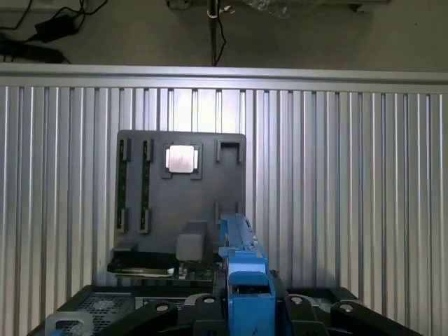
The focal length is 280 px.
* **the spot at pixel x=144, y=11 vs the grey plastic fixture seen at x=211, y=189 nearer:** The grey plastic fixture seen at x=211, y=189
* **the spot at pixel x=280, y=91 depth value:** 46 cm
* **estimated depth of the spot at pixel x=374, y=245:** 46 cm
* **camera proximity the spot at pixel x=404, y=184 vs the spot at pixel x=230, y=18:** The spot at pixel x=404, y=184
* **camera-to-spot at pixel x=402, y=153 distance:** 47 cm
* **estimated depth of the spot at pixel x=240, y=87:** 46 cm
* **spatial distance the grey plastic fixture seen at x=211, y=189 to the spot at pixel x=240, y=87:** 18 cm
